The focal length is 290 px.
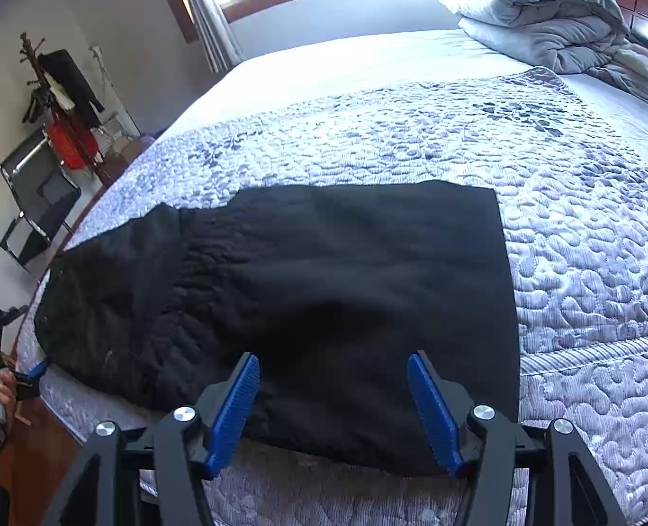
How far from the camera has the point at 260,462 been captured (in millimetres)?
176

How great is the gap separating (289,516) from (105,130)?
8.882 feet

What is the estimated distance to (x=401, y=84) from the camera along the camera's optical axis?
57.7 cm

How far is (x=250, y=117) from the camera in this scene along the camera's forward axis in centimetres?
66.8

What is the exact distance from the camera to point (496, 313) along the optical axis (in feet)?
0.58

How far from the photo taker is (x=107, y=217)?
54.9 centimetres

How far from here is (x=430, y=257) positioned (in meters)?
0.22

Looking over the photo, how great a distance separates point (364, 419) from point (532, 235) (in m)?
0.22

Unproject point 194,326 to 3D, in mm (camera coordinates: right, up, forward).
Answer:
(-113, -54, 232)

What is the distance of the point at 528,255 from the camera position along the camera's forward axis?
0.21 m

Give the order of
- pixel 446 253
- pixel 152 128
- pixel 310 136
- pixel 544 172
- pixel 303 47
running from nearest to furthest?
pixel 446 253, pixel 544 172, pixel 310 136, pixel 303 47, pixel 152 128

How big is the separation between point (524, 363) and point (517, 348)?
0.03m

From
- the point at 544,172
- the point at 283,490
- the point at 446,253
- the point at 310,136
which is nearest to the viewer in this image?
the point at 283,490

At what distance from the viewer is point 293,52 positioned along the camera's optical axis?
1163 millimetres

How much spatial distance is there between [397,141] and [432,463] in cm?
39.4

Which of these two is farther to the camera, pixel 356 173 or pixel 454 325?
pixel 356 173

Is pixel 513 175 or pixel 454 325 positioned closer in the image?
pixel 454 325

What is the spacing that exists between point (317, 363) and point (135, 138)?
2759 millimetres

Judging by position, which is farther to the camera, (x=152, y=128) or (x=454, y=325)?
(x=152, y=128)

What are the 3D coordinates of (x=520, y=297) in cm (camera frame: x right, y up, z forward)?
(15.9, -2.5, 19.7)

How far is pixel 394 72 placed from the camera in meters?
0.65

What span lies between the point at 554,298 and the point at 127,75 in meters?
2.98

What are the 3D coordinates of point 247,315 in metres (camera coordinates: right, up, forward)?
(-0.060, -0.040, 0.219)
